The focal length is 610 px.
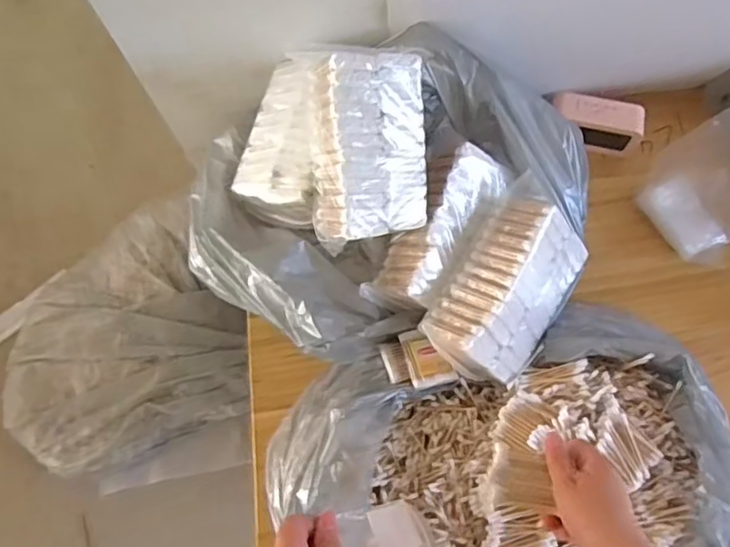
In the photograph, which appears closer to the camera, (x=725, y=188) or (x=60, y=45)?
(x=725, y=188)

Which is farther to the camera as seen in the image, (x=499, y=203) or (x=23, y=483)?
(x=23, y=483)

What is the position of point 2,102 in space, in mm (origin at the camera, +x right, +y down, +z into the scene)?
(-948, -450, 1611)

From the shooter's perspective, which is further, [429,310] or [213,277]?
[213,277]

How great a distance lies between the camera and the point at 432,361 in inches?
28.95

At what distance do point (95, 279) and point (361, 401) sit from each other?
2.695 feet

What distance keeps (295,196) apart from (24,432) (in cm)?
89.3

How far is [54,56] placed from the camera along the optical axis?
1.680 metres

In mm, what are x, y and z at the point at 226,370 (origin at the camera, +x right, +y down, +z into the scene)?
(-274, 191, 1246)

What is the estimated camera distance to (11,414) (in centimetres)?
125.7

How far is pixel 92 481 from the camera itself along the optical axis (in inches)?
51.32

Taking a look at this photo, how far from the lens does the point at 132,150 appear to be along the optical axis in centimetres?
163.2

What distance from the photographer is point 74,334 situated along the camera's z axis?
1264 mm

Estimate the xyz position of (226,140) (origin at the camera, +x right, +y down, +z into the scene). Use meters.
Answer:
(-0.184, -0.179, 0.813)

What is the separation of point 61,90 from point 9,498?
1021 millimetres

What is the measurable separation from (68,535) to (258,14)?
1109 mm

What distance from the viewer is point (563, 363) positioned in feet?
2.379

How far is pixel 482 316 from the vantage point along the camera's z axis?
2.218 ft

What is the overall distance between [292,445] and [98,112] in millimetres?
1277

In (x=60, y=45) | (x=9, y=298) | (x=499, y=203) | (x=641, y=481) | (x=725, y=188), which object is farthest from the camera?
(x=60, y=45)

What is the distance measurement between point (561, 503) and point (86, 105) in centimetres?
159.4

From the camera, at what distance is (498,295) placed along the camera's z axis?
0.674 m

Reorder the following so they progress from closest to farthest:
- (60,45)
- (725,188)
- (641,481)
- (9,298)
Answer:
(641,481) < (725,188) < (9,298) < (60,45)
